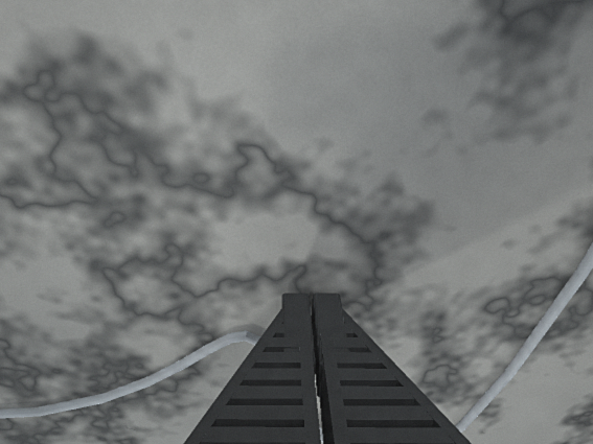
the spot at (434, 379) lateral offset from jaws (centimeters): right: 4.7
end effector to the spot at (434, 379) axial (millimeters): 5
